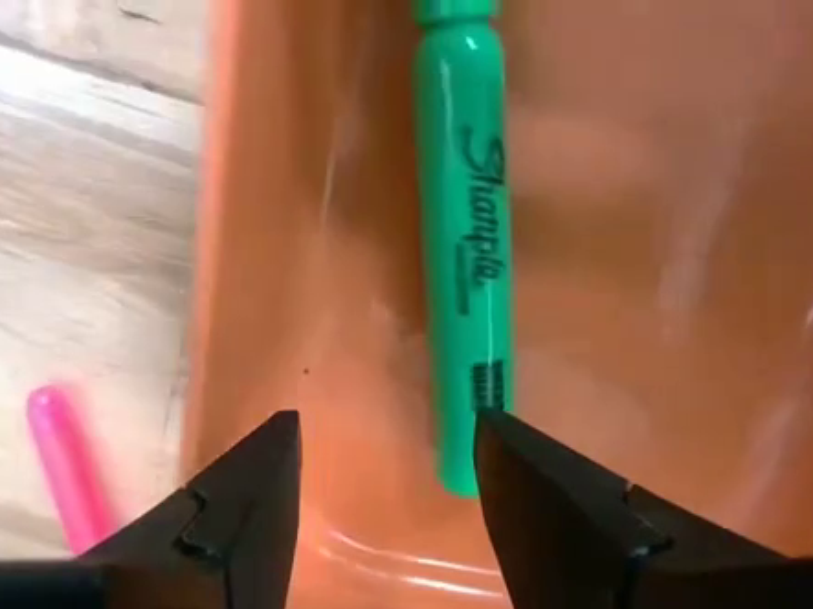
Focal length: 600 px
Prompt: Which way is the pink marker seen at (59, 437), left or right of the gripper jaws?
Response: Left, as far as I can tell.

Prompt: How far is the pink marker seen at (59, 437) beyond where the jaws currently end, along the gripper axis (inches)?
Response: 1.7 inches more.

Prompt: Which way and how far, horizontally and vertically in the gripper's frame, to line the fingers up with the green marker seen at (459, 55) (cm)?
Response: It's 1.2 centimeters right and 6.5 centimeters up.

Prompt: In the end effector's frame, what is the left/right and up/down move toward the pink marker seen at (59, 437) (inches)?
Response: Move 3.4 inches left and 1.1 inches down.

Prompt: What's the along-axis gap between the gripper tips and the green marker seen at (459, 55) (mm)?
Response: 27 millimeters.

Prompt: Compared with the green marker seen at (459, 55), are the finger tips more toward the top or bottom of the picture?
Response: The finger tips are nearer the bottom of the picture than the green marker seen at (459, 55).

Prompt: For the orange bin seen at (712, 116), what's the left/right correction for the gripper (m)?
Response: Estimate: 0.064 meters right.

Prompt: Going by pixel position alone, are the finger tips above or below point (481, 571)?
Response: In the photo, the finger tips are above point (481, 571).

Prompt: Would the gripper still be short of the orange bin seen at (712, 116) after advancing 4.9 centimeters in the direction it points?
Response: no

